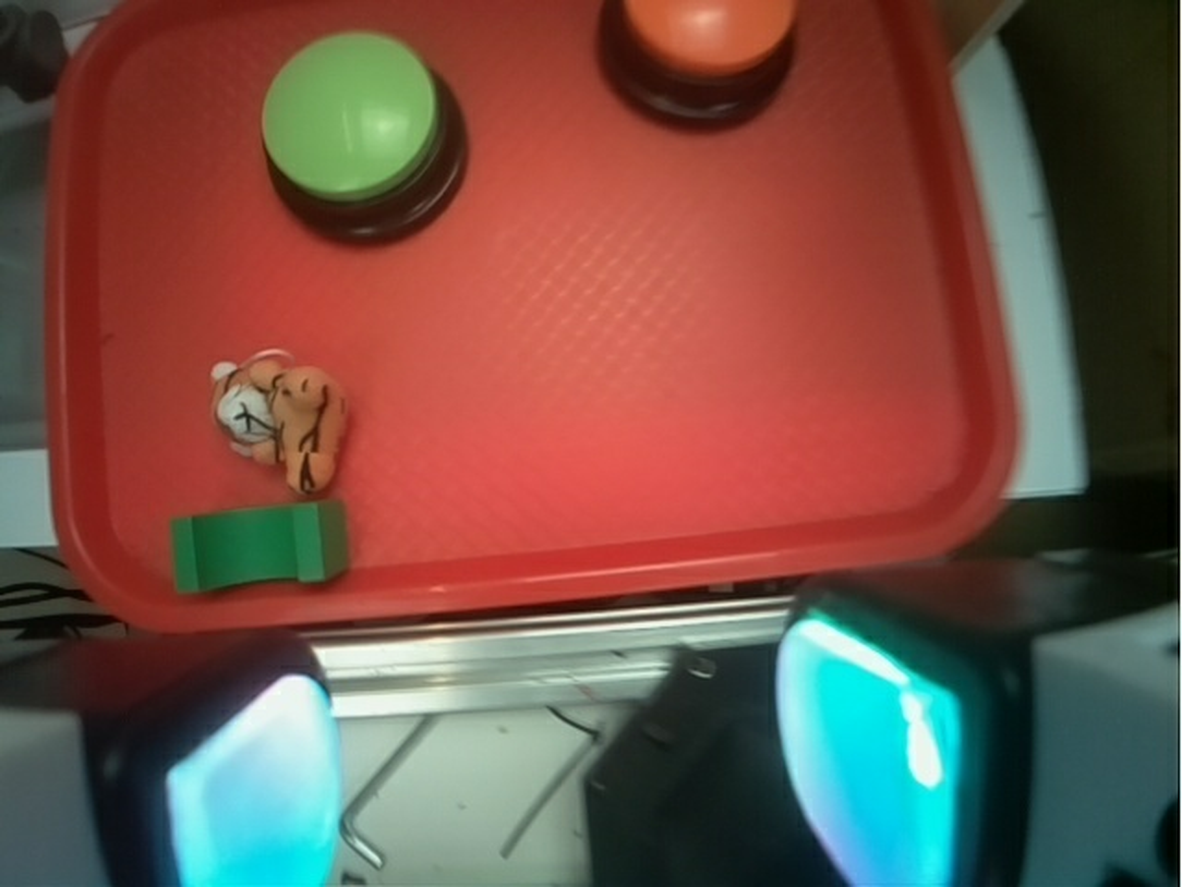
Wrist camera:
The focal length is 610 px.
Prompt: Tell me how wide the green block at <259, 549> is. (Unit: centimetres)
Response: 3 centimetres.

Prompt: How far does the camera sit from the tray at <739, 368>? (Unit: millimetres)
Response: 262 millimetres.

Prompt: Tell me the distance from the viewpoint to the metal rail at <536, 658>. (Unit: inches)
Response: 10 inches.

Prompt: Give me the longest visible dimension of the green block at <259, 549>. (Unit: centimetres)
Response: 7 centimetres.

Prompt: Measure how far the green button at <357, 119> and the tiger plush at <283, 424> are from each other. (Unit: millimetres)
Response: 126 millimetres.

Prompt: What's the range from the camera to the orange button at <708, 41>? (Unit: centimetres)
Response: 24 centimetres.

